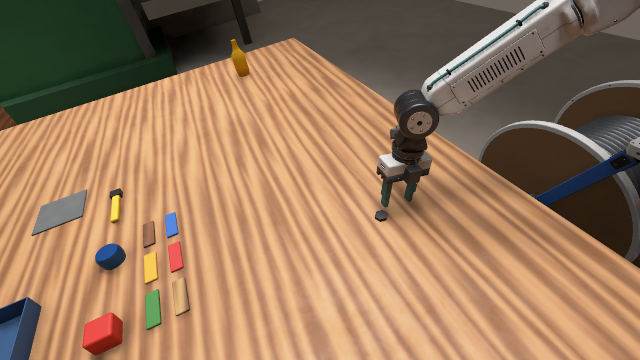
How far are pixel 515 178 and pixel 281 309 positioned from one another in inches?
39.09

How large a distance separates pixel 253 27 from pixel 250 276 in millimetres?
5086

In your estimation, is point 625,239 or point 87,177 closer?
point 625,239

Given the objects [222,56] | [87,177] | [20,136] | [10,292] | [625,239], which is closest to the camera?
[10,292]

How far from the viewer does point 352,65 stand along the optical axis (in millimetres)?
3410

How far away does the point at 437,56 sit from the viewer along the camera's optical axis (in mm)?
3242

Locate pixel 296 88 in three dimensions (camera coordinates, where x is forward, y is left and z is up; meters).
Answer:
(1.415, 0.100, 0.389)

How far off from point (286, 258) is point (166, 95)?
47.63 inches

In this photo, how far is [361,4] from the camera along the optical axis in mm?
5043

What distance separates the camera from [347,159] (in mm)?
993

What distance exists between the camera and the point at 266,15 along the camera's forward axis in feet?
17.94

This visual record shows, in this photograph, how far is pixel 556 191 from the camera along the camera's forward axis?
1.02 m

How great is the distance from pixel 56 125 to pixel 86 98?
9.097 ft

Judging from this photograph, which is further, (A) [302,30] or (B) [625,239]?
(A) [302,30]

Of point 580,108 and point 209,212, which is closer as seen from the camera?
point 209,212

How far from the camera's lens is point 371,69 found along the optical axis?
128.54 inches

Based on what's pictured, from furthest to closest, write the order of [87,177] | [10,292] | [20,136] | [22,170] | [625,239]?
[20,136], [22,170], [87,177], [625,239], [10,292]

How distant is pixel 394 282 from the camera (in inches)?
26.35

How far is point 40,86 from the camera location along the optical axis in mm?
3724

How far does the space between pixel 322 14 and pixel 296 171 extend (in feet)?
15.38

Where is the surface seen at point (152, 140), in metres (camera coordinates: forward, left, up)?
(1.277, 0.644, 0.152)

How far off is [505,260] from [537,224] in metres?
0.13

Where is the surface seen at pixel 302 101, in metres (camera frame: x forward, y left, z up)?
(1.317, 0.069, 0.311)
